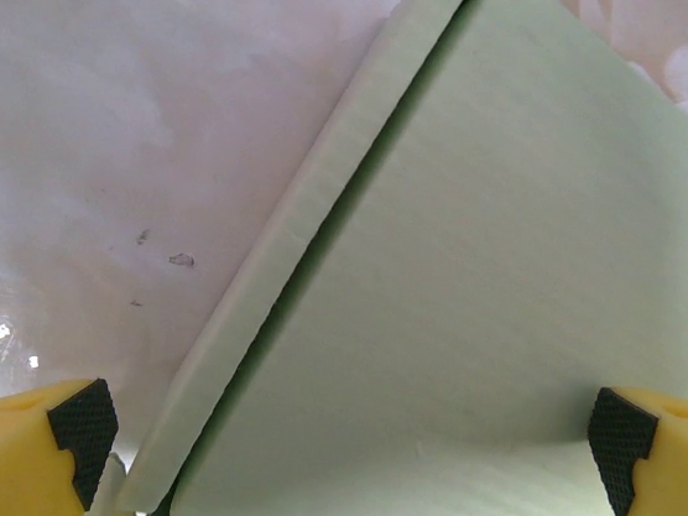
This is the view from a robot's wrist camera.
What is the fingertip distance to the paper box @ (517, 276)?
4.0 cm.
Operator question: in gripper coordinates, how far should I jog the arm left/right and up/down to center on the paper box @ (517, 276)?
3.1 cm to the right / 2.5 cm up.
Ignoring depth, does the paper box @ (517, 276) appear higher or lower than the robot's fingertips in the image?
Higher.
